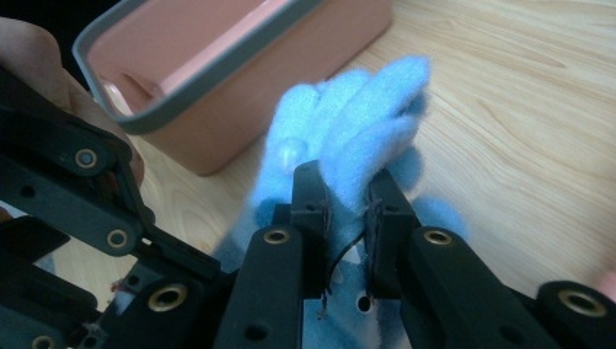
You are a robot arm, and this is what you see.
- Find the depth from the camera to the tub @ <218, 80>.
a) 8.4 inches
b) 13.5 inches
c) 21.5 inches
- a
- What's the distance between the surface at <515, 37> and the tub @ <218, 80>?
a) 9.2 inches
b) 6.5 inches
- a
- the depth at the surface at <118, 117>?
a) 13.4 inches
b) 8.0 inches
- b
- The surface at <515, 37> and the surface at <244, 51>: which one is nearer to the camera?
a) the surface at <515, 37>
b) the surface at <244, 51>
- b
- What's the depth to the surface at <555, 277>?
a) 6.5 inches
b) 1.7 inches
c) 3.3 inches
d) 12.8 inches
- a
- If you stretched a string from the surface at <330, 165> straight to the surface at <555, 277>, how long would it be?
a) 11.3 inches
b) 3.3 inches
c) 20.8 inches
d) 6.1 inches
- d
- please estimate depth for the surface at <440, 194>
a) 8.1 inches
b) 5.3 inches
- a
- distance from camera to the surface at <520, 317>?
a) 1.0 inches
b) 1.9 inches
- b
